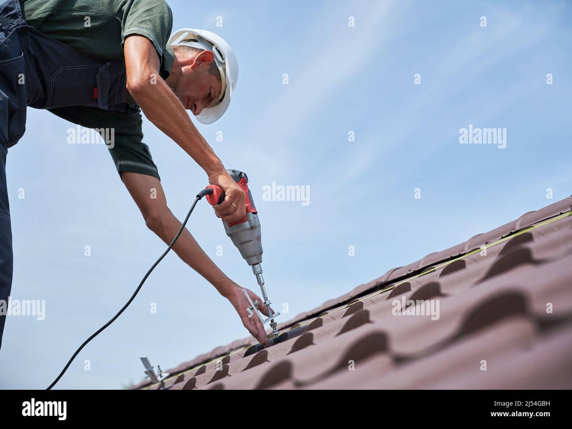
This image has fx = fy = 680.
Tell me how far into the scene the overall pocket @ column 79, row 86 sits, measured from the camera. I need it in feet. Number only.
5.9
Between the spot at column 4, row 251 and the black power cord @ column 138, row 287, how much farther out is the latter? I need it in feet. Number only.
1.0
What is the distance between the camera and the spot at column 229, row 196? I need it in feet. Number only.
5.8
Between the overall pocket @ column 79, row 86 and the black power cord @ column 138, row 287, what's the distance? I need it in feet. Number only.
1.8
